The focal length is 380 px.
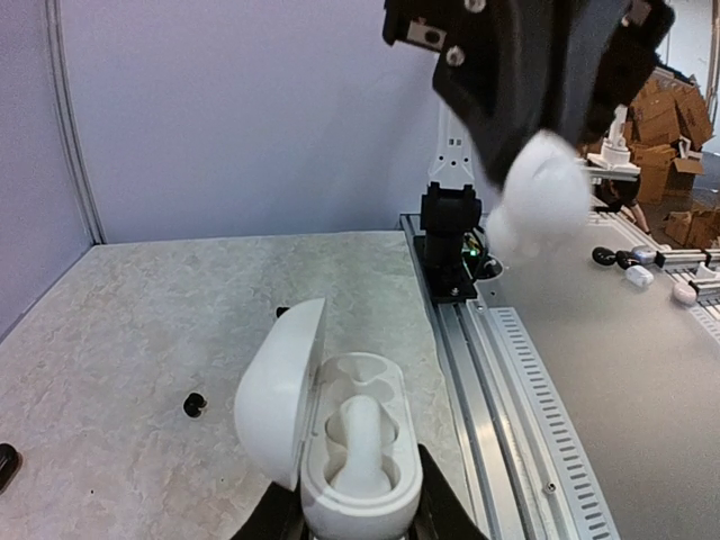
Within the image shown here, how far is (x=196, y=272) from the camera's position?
0.630m

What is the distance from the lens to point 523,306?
520 millimetres

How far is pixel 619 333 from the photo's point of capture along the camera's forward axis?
0.450 metres

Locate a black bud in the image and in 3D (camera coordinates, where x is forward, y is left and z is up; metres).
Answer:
[195,403], at (0.376, 0.177, -0.152)

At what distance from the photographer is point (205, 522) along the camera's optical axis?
0.264m

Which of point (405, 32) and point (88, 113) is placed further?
point (88, 113)

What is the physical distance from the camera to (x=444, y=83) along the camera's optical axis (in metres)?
0.114

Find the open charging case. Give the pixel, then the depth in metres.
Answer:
(363, 473), 0.064 metres

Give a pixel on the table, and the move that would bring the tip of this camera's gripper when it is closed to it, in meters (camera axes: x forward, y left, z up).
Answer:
[113, 316], offset (0.427, 0.387, -0.030)

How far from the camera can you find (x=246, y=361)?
0.445 meters

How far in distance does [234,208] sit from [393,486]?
78.1cm

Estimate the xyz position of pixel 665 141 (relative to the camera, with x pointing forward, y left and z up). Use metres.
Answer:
(3.054, -3.321, 1.325)

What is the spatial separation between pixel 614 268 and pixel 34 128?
46.43 inches

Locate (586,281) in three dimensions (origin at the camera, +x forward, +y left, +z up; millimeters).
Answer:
(565, -386, -29)

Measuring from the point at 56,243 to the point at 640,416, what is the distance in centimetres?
105.4

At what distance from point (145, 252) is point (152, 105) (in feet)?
1.001

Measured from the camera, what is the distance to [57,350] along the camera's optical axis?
0.444 m

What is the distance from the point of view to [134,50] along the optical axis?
0.602 meters

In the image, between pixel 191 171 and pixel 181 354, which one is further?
pixel 191 171

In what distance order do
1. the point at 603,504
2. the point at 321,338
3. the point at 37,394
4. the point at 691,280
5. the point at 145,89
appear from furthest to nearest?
1. the point at 145,89
2. the point at 691,280
3. the point at 37,394
4. the point at 603,504
5. the point at 321,338
